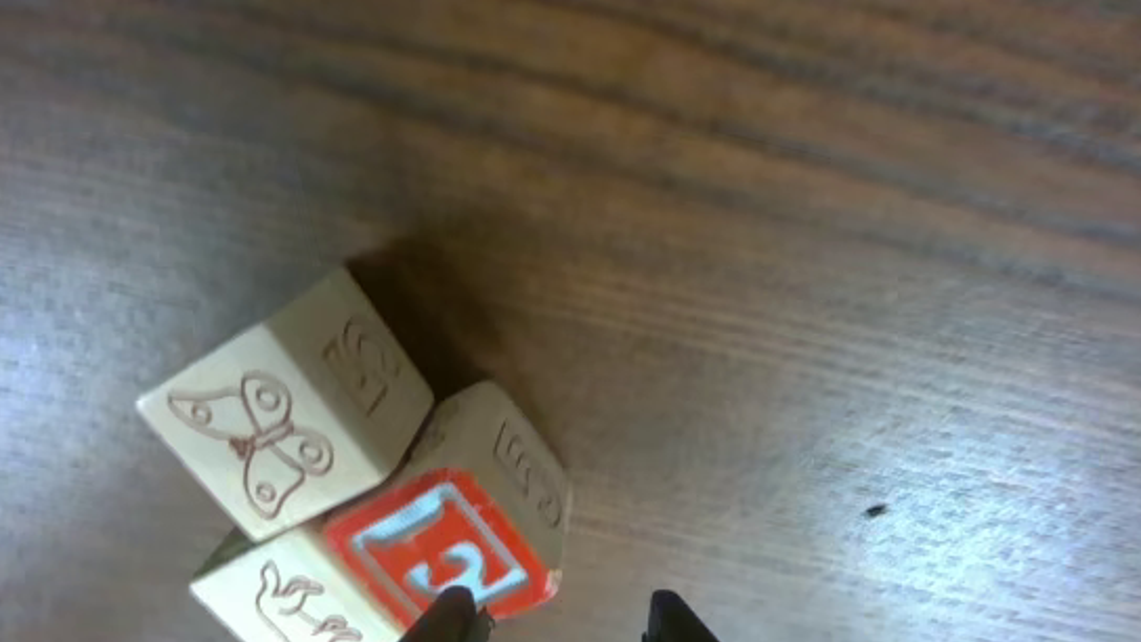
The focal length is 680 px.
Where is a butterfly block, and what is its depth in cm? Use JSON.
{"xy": [290, 416], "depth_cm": 10.2}
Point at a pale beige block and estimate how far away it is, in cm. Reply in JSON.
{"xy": [481, 439], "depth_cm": 11.5}
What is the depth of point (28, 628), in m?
0.173
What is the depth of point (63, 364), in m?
0.138
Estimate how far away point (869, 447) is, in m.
0.129
